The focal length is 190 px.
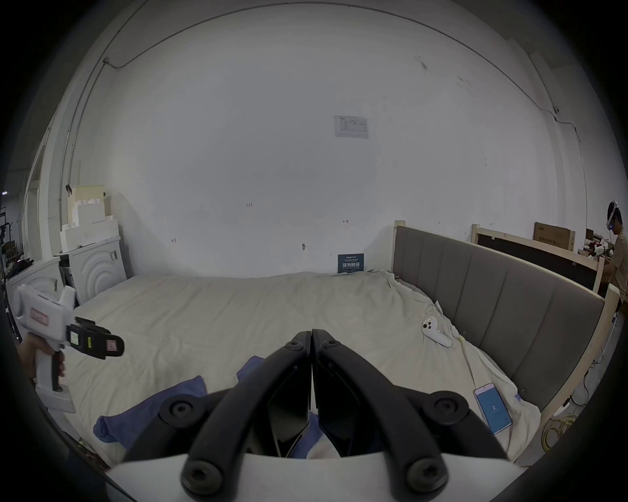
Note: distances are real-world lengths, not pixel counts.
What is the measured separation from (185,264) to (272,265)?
0.688 meters

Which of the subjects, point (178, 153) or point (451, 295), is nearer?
point (451, 295)

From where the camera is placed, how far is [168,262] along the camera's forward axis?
116.8cm

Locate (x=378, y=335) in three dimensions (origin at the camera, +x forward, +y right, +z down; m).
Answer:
(0.557, 0.214, 0.279)

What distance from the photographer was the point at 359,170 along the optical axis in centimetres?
110.2

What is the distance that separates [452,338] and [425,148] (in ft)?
4.146

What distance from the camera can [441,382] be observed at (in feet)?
1.074

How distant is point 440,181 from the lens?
3.703 ft

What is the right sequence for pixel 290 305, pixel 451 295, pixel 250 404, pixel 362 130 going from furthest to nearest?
pixel 362 130 → pixel 290 305 → pixel 451 295 → pixel 250 404

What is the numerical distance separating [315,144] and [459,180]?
1157mm

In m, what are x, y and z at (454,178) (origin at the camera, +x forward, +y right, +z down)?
(1.122, 1.102, -0.575)

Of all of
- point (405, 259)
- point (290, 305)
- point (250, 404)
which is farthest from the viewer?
point (405, 259)

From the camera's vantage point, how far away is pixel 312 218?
1160 millimetres

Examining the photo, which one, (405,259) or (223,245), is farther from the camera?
(223,245)

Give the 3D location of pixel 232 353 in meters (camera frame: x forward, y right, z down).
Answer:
(0.489, -0.257, 0.317)

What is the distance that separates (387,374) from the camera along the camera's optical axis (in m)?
0.396

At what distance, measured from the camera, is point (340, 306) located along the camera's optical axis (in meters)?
0.766

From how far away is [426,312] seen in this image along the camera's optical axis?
625 millimetres

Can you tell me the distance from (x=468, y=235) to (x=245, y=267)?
5.922ft

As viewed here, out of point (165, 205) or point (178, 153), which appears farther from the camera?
point (165, 205)

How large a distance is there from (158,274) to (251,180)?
1.062 meters

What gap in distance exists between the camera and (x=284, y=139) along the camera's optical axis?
1.031 meters

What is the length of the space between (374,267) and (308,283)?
500 millimetres
